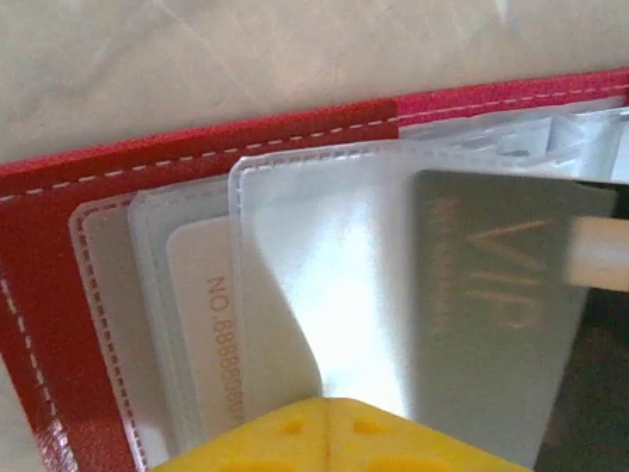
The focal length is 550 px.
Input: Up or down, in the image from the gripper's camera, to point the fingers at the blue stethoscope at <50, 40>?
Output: I can't find the blue stethoscope in this picture.
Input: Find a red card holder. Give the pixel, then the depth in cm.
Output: <9, 260>, 7.0 centimeters
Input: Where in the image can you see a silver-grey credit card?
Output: <486, 288>
